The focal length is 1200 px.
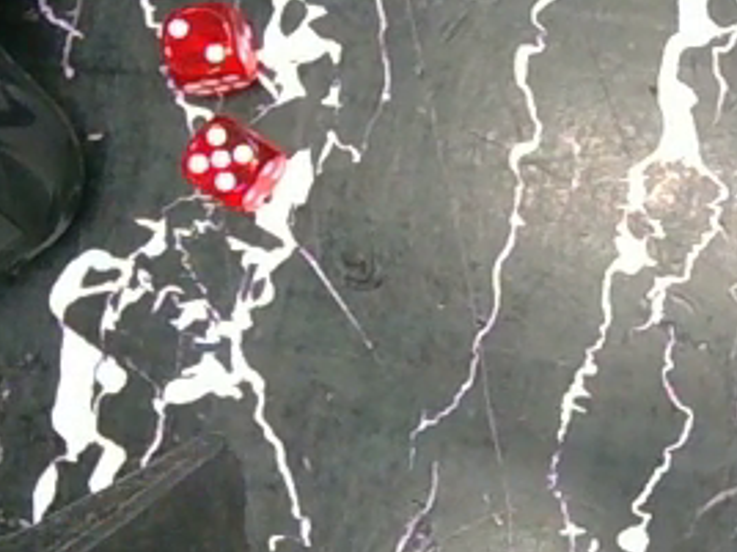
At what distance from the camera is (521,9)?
292 mm

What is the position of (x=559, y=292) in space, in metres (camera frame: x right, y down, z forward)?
(0.047, 0.004, 0.287)

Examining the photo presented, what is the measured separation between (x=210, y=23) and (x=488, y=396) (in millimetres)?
110

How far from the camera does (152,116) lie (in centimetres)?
31.3

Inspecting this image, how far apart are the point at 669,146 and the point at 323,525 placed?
0.125 meters

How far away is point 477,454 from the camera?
0.290m

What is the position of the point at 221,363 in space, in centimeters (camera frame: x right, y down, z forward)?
(-3.5, 2.2, 30.6)

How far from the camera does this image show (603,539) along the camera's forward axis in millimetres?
282

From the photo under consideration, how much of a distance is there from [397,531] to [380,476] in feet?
0.046

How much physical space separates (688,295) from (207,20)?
131 millimetres

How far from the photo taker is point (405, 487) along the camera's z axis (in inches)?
11.56

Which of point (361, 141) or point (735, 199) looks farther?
point (361, 141)

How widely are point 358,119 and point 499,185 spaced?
0.126 ft

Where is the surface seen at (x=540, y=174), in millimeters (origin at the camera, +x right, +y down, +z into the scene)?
(42, -25, 289)

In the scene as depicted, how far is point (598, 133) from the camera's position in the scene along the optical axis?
0.940ft

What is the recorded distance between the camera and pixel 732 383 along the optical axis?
0.906ft

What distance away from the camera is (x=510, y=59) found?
0.292m

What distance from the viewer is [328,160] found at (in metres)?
0.302

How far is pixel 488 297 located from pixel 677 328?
47 mm
